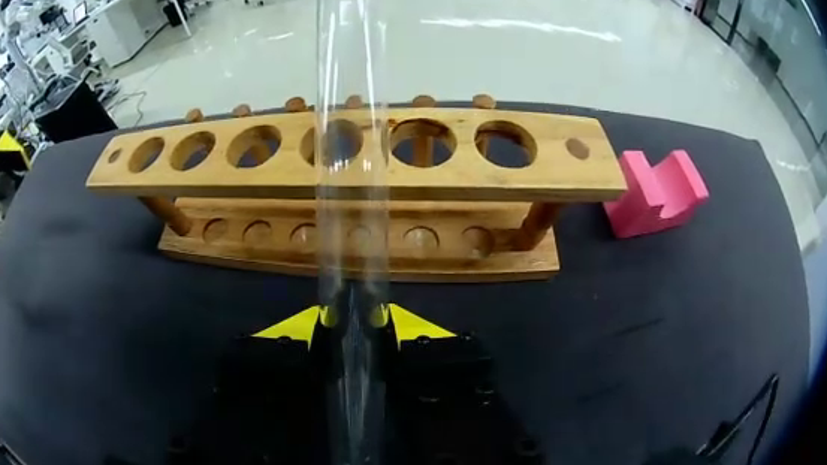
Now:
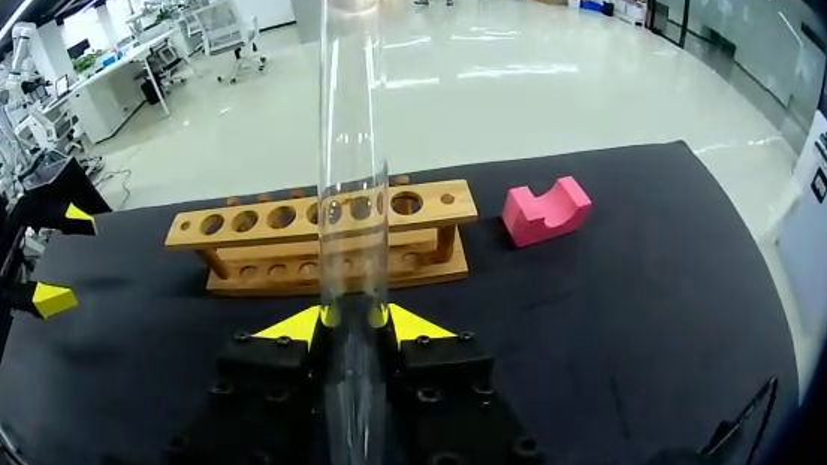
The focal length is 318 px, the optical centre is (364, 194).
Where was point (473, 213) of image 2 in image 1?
[619, 184]
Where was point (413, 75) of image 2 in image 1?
[453, 13]
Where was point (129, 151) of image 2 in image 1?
[146, 73]
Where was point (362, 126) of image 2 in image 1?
moved
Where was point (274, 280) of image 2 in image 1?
[254, 247]
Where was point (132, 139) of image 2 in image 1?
[151, 60]
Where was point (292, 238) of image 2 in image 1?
[268, 191]
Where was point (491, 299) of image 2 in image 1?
[580, 317]
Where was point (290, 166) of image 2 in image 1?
[313, 92]
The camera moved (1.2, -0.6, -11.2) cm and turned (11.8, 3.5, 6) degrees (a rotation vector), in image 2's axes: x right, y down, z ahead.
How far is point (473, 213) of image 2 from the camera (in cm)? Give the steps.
In image 1: (619, 184)
Lens distortion: too large to triangulate
Depth by eye ≈ 20.0 cm
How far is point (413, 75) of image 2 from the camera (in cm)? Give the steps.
In image 1: (453, 13)
Lens distortion: too large to triangulate
Depth by eye ≈ 239.6 cm
